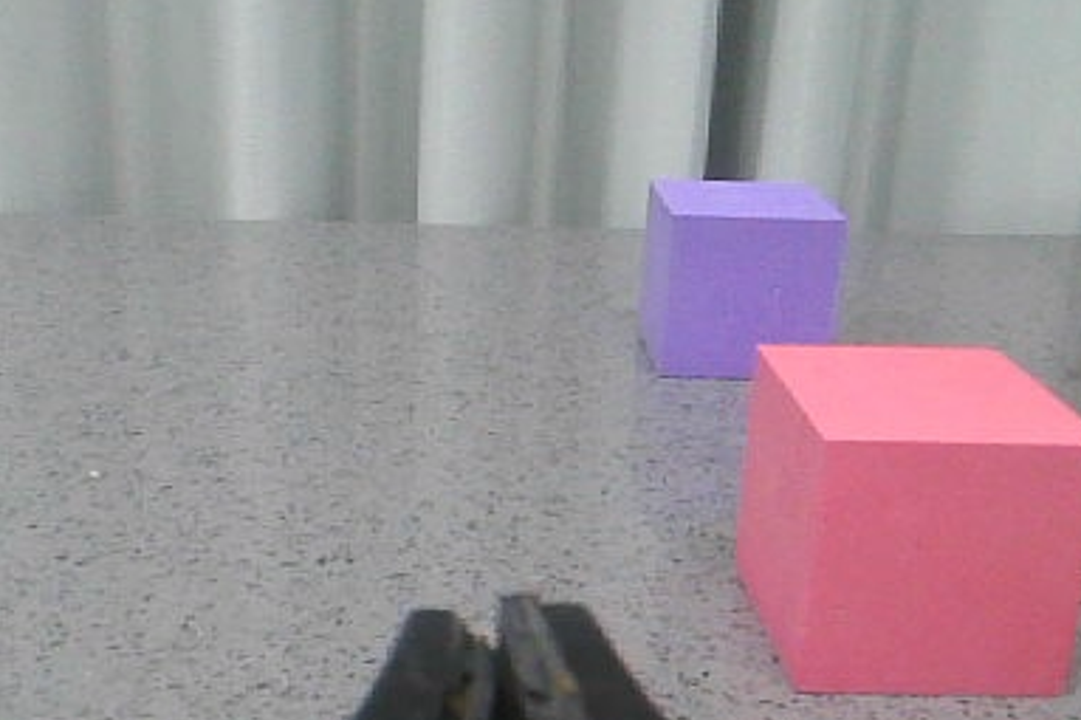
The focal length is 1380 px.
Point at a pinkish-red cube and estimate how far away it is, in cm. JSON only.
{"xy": [924, 487], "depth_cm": 28.7}
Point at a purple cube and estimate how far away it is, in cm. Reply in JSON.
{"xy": [743, 255], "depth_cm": 48.1}
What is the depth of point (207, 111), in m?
0.698
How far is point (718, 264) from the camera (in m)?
0.481
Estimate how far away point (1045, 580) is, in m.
0.296
